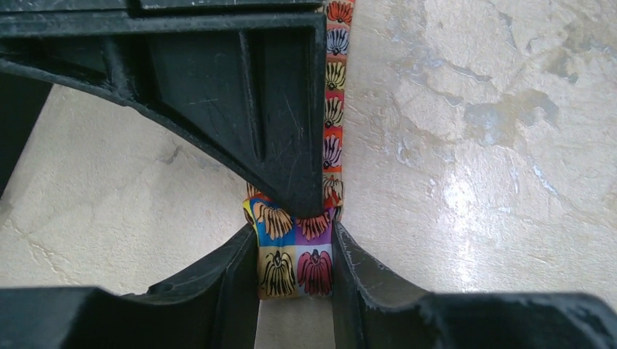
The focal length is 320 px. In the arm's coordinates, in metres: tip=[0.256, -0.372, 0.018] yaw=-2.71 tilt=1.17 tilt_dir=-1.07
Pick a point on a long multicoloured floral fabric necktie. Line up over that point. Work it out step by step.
Long multicoloured floral fabric necktie: pixel (294, 239)
Going straight down, the gripper lands at: (301, 231)
Error right in the picture ≈ 0.002 m
Error up in the picture ≈ -0.008 m
Picture right, in the arm's axes = (cos(yaw), sin(yaw)) = (cos(-2.71), sin(-2.71)) = (-0.908, -0.418)
Picture up, in the arm's axes = (-sin(yaw), cos(yaw)) = (0.418, -0.908)
Move = error right × picture right + error up × picture up = 0.002 × (-0.908, -0.418) + (-0.008) × (0.418, -0.908) = (-0.005, 0.006) m
Goal = tip + move = (0.256, -0.372) + (-0.005, 0.006) = (0.251, -0.366) m
Distance to move = √((-0.005)² + 0.006²) = 0.008 m
Lined up to begin with (within 0.02 m)? 0.008 < 0.02, so yes
